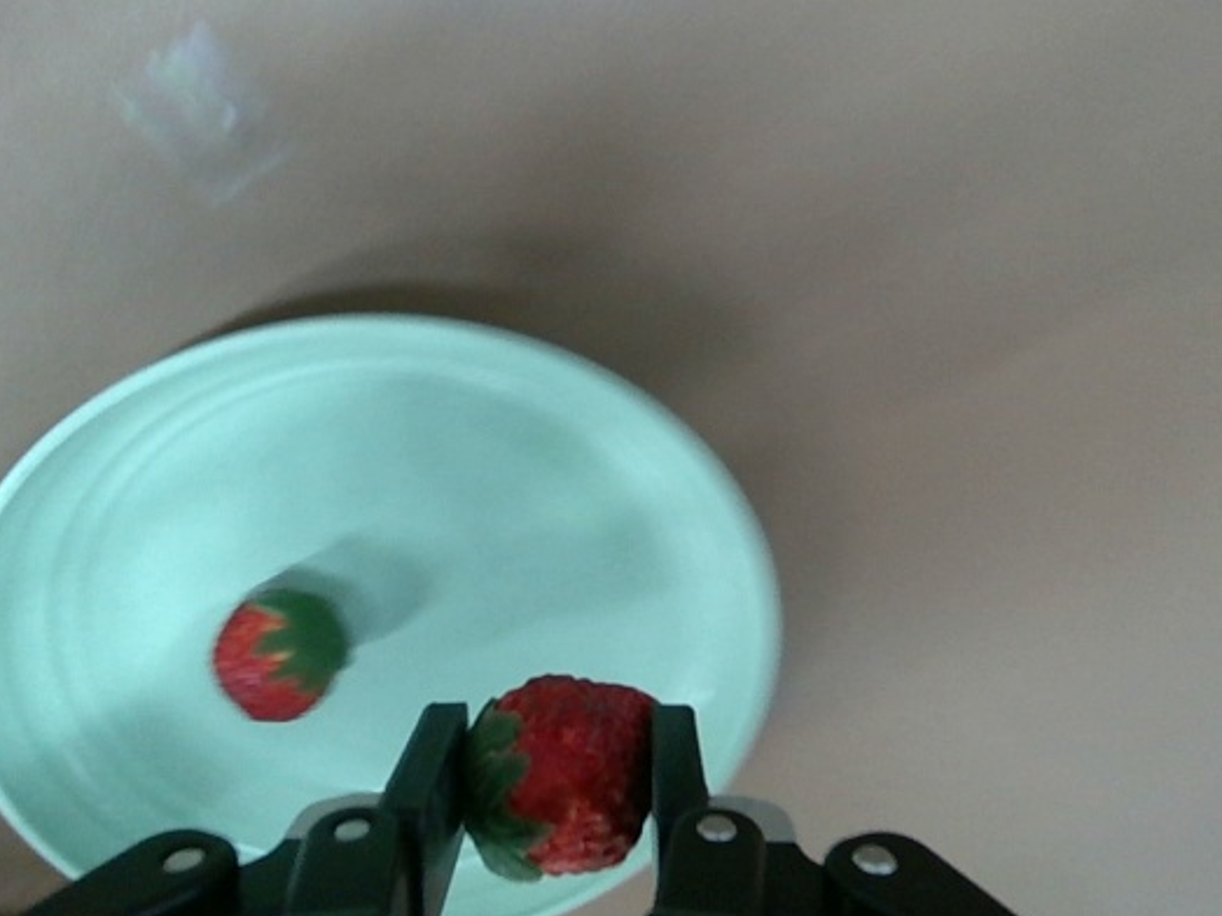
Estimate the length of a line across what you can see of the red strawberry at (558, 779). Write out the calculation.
True size: about 3.2 cm
Edge pixels: (556, 878), (561, 677)
Size in pixels = sqrt((561 - 556)^2 + (878 - 677)^2) = 201 px
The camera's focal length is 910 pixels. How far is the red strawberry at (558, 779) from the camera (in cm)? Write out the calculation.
Distance from the camera = focal length * true size / size in pixels = 910 * 3.2 / 201 = 14.5 cm
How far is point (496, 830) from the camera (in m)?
0.146
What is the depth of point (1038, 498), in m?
0.271
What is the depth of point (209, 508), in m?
0.225
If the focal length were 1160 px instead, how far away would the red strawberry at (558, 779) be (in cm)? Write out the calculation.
Distance from the camera = focal length * true size / size in pixels = 1160 * 3.2 / 201 = 18.5 cm
